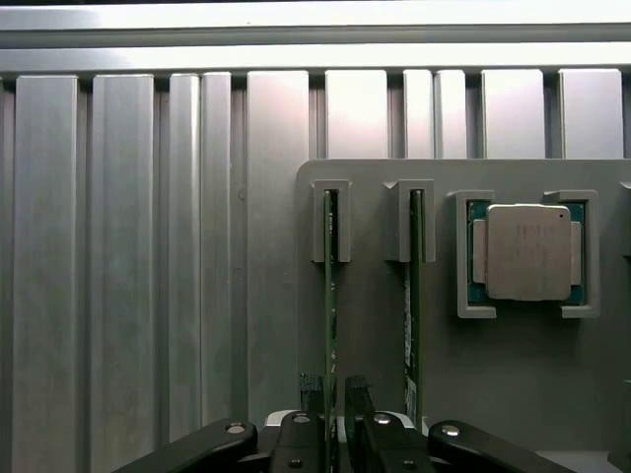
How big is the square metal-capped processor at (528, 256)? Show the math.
Physical size: about 4.3 cm
Opposite edges: (528, 204), (528, 301)
Apparent size = 301 - 204 = 97 px
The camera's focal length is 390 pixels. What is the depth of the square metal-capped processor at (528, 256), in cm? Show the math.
Depth = focal length * physical size / apparent size = 390 * 4.3 / 97 = 17.3 cm
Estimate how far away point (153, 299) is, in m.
0.194
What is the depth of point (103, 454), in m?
0.191
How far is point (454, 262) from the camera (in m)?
0.185
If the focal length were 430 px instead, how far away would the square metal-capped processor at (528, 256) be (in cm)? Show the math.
Depth = focal length * physical size / apparent size = 430 * 4.3 / 97 = 19.1 cm
